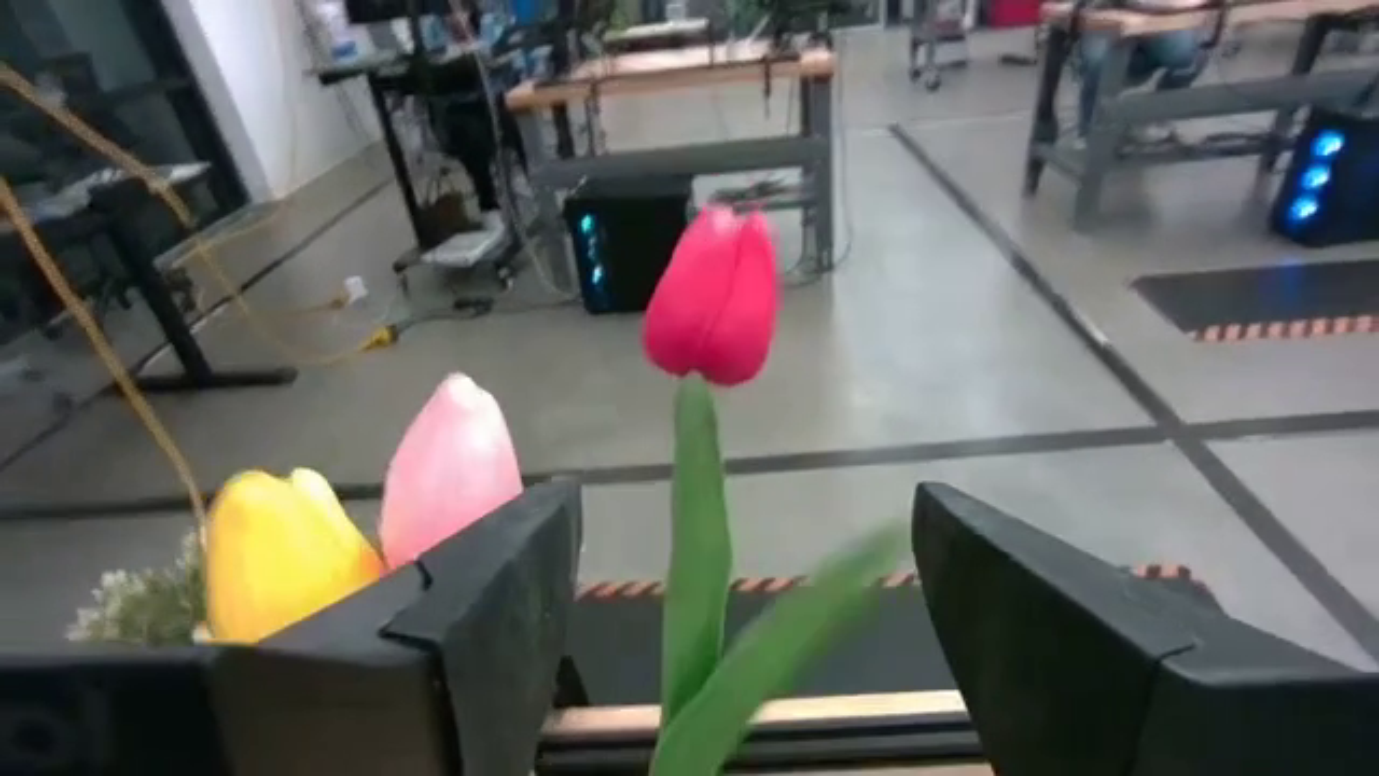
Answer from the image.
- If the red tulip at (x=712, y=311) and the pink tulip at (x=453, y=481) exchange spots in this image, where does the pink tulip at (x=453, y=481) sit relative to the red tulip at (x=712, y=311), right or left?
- Right
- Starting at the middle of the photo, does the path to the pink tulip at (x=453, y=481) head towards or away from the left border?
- Towards
